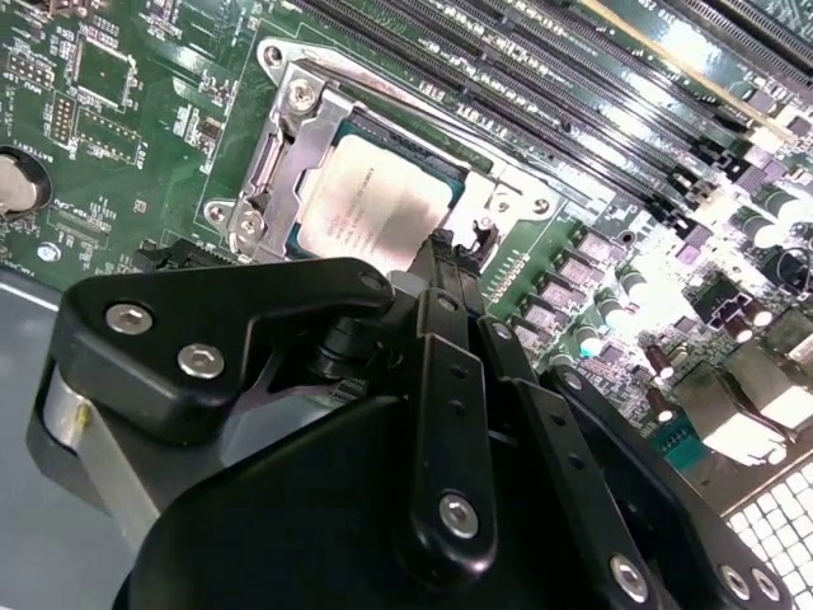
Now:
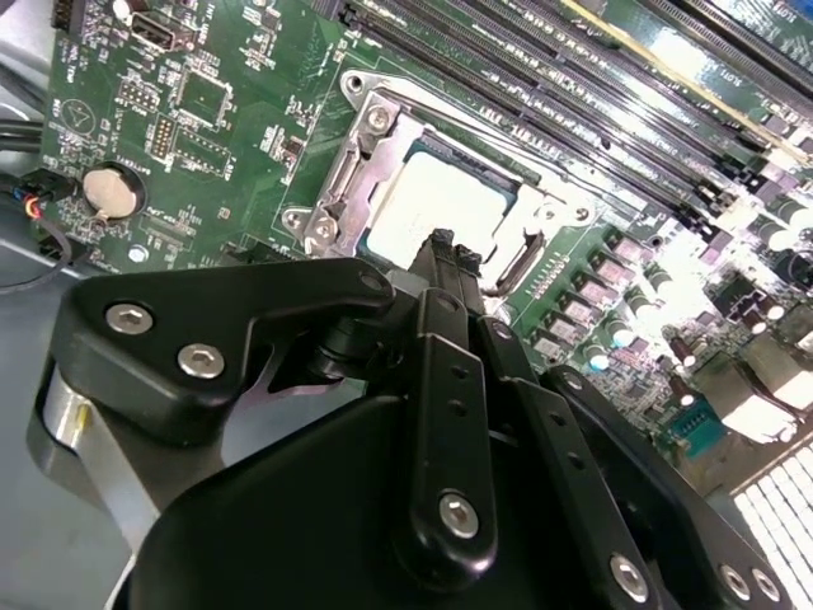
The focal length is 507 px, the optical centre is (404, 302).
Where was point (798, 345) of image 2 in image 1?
[788, 355]
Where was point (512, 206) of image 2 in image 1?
[459, 197]
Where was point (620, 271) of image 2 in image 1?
[587, 271]
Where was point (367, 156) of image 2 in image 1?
[291, 140]
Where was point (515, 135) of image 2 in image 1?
[461, 115]
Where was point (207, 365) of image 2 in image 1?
on the gripper
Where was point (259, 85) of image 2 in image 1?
[166, 58]
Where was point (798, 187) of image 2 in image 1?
[787, 175]
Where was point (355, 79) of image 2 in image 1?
[274, 50]
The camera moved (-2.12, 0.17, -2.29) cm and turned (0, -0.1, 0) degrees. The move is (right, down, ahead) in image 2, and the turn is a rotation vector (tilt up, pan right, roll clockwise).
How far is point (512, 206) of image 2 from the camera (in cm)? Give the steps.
Match in image 1: (459, 197)
Lens distortion: small
Corrected for the turn = (459, 197) rotated by (0, 0.1, 0) degrees = (460, 197)
Parallax in x = 460 − 512 = -52 px
Pixels from centre = 460 − 404 = 56 px
Depth = (focal length × move right − pixels from centre × move ahead) / parallax = (507 × (-2.12) − 56 × (-2.29)) / (-52) = (-1074.84 − (-128.24)) / (-52) = -946.6 / (-52) = 18.2 cm
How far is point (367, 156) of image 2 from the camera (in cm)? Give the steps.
Match in image 1: (291, 140)
Lens distortion: small
Corrected for the turn = (291, 140) rotated by (0, 0.1, 0) degrees = (292, 140)
Parallax in x = 292 − 367 = -75 px
Pixels from centre = 292 − 404 = -112 px
Depth = (focal length × move right − pixels from centre × move ahead) / parallax = (507 × (-2.12) − (-112) × (-2.29)) / (-75) = (-1074.84 − 256.48) / (-75) = -1331.32 / (-75) = 17.8 cm
